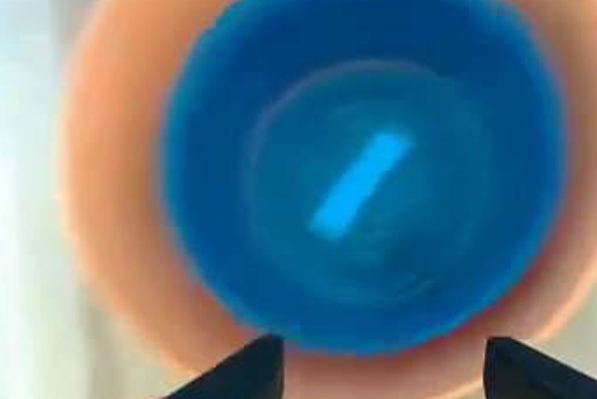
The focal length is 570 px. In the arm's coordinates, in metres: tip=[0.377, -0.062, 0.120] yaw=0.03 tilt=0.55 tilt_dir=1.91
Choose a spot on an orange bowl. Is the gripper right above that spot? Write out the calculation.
Orange bowl: pixel (120, 210)
Where the gripper would land: (406, 367)
Offset right in the picture ≈ -0.093 m
Offset up in the picture ≈ 0.051 m
Picture right, in the arm's axes = (cos(yaw), sin(yaw)) = (cos(0.03), sin(0.03)) = (1.000, 0.030)
Picture up, in the arm's axes = (-sin(yaw), cos(yaw)) = (-0.030, 1.000)
Move = offset right * picture right + offset up * picture up = -0.093 * (1.000, 0.030) + 0.051 * (-0.030, 1.000) = (-0.095, 0.048) m
Target = tip + move = (0.377, -0.062) + (-0.095, 0.048) = (0.282, -0.014) m
Distance to move = sqrt((-0.095)^2 + 0.048^2) = 0.106 m
Lined up (within 0.02 m)? 0.106 >= 0.02, so no
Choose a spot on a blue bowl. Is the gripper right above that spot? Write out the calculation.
Blue bowl: pixel (364, 148)
Where the gripper would land: (406, 367)
Offset right in the picture ≈ -0.017 m
Offset up in the picture ≈ 0.082 m
Picture right, in the arm's axes = (cos(yaw), sin(yaw)) = (cos(0.03), sin(0.03)) = (1.000, 0.030)
Picture up, in the arm's axes = (-sin(yaw), cos(yaw)) = (-0.030, 1.000)
Move = offset right * picture right + offset up * picture up = -0.017 * (1.000, 0.030) + 0.082 * (-0.030, 1.000) = (-0.019, 0.081) m
Target = tip + move = (0.377, -0.062) + (-0.019, 0.081) = (0.358, 0.019) m
Distance to move = sqrt((-0.019)^2 + 0.081^2) = 0.083 m
Lined up (within 0.02 m)? 0.083 >= 0.02, so no
